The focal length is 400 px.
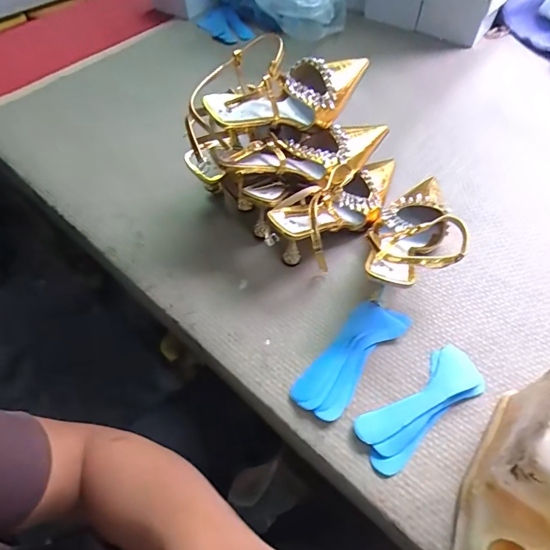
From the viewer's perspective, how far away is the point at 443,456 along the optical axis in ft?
1.33

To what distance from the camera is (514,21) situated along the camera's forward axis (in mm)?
873

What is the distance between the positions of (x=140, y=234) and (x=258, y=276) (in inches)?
8.06

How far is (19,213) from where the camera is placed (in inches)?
47.17

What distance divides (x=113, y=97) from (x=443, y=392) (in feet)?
3.29

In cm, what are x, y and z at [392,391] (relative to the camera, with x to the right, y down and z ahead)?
(13.2, 13.0, 44.5)

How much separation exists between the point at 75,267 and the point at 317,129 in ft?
3.52

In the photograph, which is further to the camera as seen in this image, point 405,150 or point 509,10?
point 509,10

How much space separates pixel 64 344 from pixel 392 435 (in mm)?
1424

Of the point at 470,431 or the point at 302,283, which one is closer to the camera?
the point at 470,431

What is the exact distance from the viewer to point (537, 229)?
582 mm

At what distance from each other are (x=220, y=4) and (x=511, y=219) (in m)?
0.98

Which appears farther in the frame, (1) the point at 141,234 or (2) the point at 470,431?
(1) the point at 141,234

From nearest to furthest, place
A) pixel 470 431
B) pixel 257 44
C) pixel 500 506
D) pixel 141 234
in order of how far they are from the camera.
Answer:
pixel 500 506 → pixel 470 431 → pixel 257 44 → pixel 141 234

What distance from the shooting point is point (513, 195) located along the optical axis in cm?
62.1

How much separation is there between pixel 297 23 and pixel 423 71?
11.90 inches

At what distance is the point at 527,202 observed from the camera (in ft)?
2.01

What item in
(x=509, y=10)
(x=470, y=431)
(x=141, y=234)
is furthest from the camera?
(x=509, y=10)

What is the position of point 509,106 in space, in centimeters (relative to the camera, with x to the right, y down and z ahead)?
(42.7, -30.8, 72.5)

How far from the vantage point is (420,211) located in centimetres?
54.5

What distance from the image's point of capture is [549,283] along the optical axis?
526 mm

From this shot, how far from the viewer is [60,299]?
141.4 centimetres

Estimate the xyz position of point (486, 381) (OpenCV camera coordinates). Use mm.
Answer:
(237, 119, 446)
